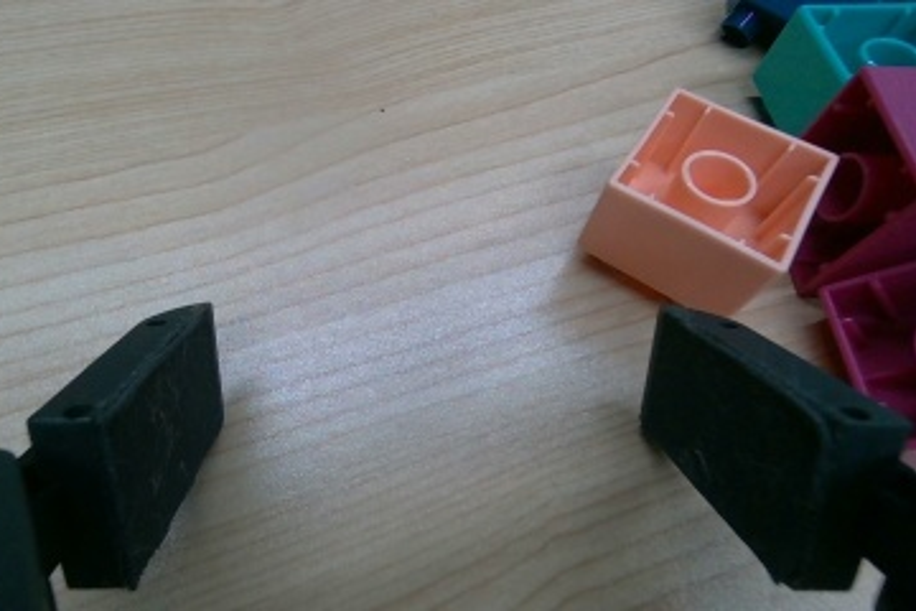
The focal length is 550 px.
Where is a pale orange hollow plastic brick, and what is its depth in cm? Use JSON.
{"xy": [711, 197], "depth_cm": 9.8}
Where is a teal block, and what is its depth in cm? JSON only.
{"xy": [838, 39], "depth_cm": 12.6}
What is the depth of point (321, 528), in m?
0.094
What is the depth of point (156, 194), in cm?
12.7
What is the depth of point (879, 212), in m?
0.102
